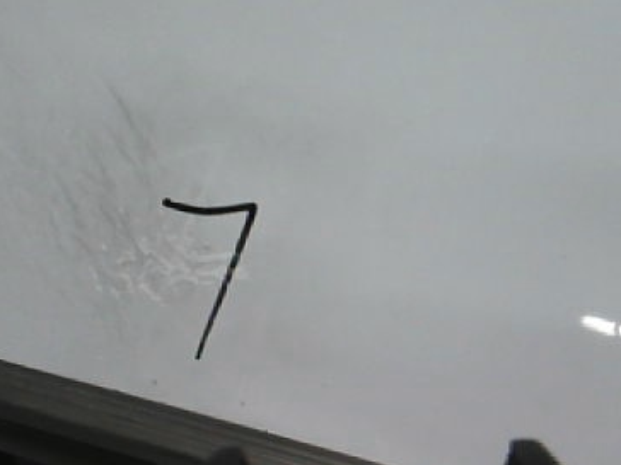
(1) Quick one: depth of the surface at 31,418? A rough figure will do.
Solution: 0.39 m.
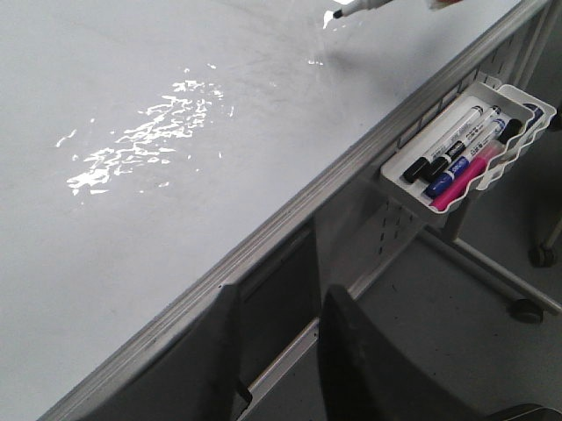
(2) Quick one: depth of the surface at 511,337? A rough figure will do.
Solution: 1.04 m.
